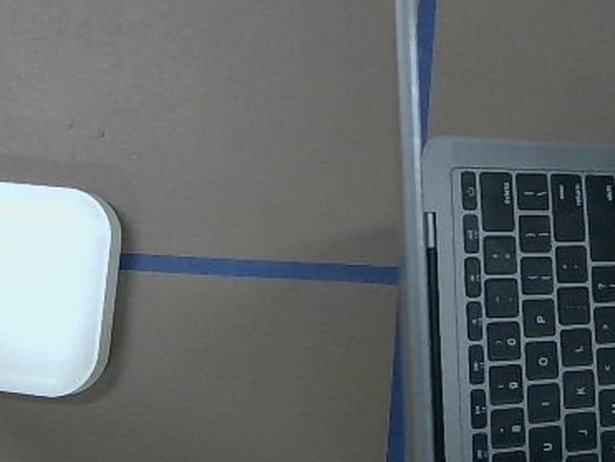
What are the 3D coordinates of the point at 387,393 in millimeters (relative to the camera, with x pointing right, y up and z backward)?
(44, -90, -420)

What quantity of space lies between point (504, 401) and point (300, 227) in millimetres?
152

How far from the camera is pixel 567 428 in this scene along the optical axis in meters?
0.359

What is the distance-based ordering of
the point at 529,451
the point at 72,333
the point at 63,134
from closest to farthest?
the point at 529,451
the point at 72,333
the point at 63,134

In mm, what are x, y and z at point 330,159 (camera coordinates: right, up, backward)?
(13, 40, -439)

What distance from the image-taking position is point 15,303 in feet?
1.475

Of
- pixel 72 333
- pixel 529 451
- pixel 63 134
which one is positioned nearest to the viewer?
pixel 529 451

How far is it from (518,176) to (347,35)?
0.448 feet

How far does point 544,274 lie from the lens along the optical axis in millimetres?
367

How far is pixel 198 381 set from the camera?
1.446 ft

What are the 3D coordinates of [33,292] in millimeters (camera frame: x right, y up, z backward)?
(-155, -35, -448)

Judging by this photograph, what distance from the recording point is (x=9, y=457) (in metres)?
0.457

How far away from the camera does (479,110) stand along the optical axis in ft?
1.396

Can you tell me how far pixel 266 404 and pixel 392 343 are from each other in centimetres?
7.9

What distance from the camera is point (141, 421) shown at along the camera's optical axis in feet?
1.459

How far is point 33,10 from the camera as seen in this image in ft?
1.580

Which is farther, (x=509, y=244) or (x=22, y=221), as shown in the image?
(x=22, y=221)

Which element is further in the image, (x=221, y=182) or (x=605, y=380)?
(x=221, y=182)

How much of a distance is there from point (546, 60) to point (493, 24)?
0.036 m

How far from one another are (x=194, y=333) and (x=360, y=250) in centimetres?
10.6

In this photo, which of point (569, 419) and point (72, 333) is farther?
point (72, 333)

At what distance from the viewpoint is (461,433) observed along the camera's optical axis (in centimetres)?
35.2

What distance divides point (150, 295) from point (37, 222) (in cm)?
7.5
